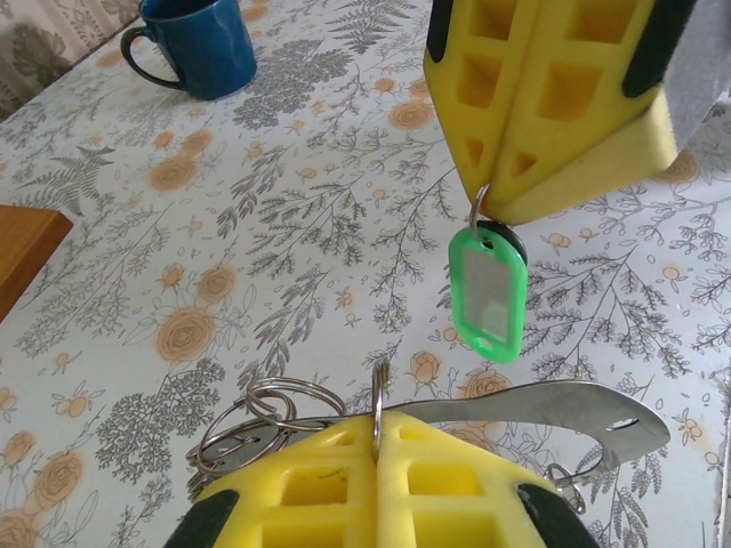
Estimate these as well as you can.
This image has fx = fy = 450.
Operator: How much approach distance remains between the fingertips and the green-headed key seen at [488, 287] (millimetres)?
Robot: 34
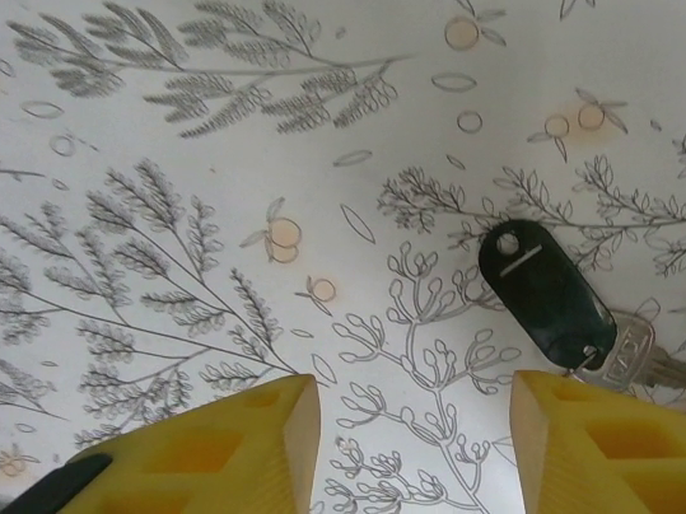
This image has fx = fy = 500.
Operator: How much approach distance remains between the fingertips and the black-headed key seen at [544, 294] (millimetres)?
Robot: 44
